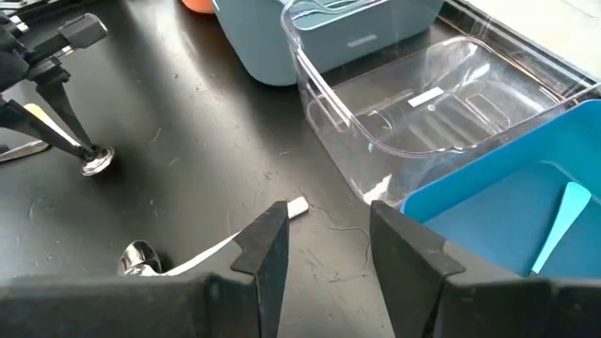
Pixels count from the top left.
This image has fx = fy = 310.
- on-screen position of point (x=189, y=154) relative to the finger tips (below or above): above
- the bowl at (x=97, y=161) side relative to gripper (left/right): left
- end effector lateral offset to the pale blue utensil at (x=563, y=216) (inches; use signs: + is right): 7.8
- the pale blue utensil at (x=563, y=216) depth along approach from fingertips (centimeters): 11.5
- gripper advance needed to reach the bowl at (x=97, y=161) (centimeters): 18.7
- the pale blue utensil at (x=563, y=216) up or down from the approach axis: down
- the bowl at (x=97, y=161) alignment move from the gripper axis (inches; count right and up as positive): -8.3, -1.7
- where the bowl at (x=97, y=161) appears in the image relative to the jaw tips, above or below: above
